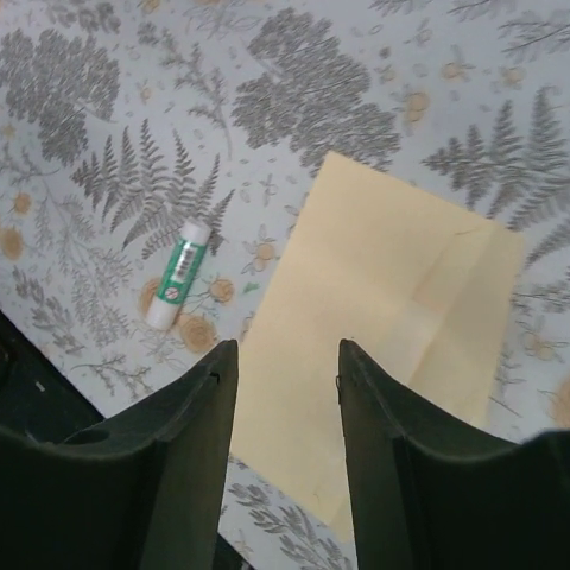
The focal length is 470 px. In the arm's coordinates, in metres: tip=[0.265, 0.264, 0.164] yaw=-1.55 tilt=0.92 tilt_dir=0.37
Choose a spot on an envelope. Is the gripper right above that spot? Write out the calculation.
Envelope: pixel (390, 267)
Spot straight below the gripper: (390, 314)
Gap right in the image ≈ 0.000 m
Gap up in the image ≈ 0.029 m
Image right, in the arm's axes = (cos(yaw), sin(yaw)) = (cos(-1.55), sin(-1.55)) = (0.021, -1.000)
Image up, in the arm's axes = (-sin(yaw), cos(yaw)) = (1.000, 0.021)
Move = gap right × image right + gap up × image up = 0.000 × (0.021, -1.000) + 0.029 × (1.000, 0.021) = (0.029, 0.001) m
Goal = tip + move = (0.265, 0.264) + (0.029, 0.001) = (0.294, 0.265) m
Distance to move = √(0.029² + 0.001²) = 0.029 m
Lined up (within 0.02 m)? 0.029 ≥ 0.02, so no
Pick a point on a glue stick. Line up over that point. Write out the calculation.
Glue stick: pixel (189, 252)
Spot straight below the gripper: (390, 314)
Gap right in the image ≈ -0.136 m
Gap up in the image ≈ 0.040 m
Image right, in the arm's axes = (cos(yaw), sin(yaw)) = (cos(-1.55), sin(-1.55)) = (0.021, -1.000)
Image up, in the arm's axes = (-sin(yaw), cos(yaw)) = (1.000, 0.021)
Move = gap right × image right + gap up × image up = -0.136 × (0.021, -1.000) + 0.040 × (1.000, 0.021) = (0.037, 0.137) m
Goal = tip + move = (0.265, 0.264) + (0.037, 0.137) = (0.302, 0.401) m
Distance to move = √(0.037² + 0.137²) = 0.142 m
Lined up to begin with (within 0.02 m)? 0.142 ≥ 0.02, so no
